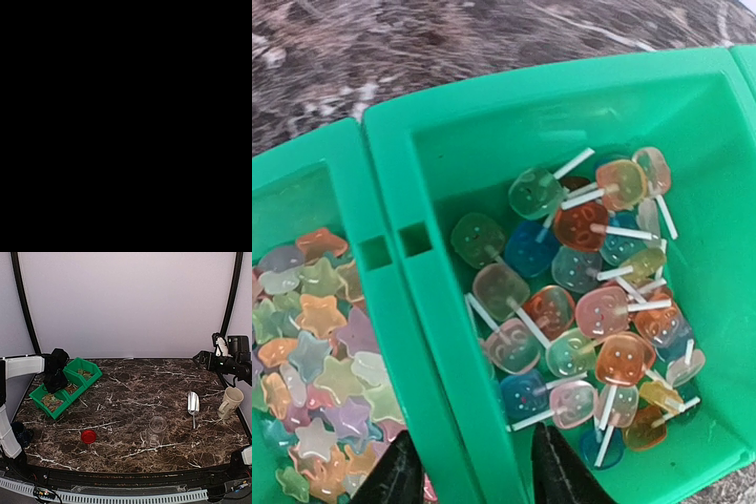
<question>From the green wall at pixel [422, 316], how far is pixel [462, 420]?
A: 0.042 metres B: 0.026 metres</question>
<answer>B</answer>
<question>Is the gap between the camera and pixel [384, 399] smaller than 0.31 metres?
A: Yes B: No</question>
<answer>A</answer>
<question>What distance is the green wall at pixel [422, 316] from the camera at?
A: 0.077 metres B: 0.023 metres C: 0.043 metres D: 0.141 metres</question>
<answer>A</answer>
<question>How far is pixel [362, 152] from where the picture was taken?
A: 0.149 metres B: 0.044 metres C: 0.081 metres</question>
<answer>C</answer>
